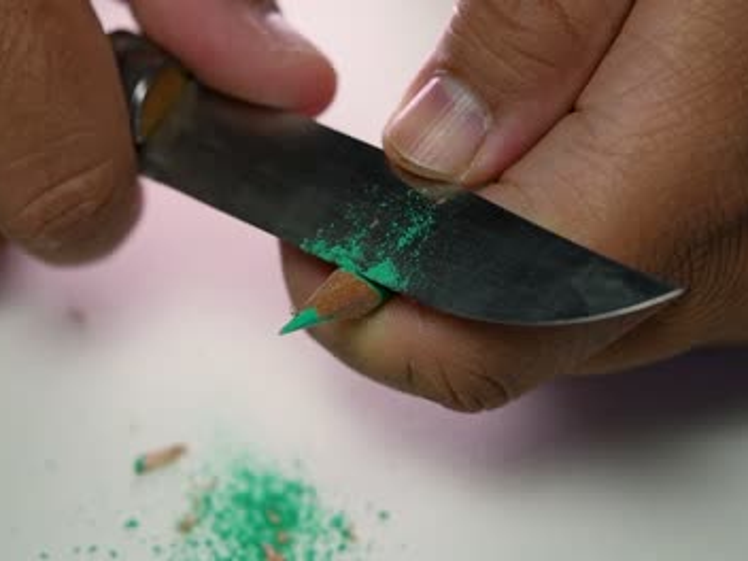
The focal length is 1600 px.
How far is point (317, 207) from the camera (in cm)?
25.8
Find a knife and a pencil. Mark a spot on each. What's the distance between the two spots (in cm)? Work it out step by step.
Knife: at (362, 207), depth ≈ 25.3 cm
Pencil: at (338, 300), depth ≈ 24.6 cm
Gap across the image ≈ 1.5 cm
Depth gap = 25.3 - 24.6 = 0.7 cm
Straight-line distance = √(gap across the image² + depth gap²) = √(1.5² + 0.7²) = 1.7 cm
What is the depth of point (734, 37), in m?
0.245
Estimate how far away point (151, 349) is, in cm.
30.3
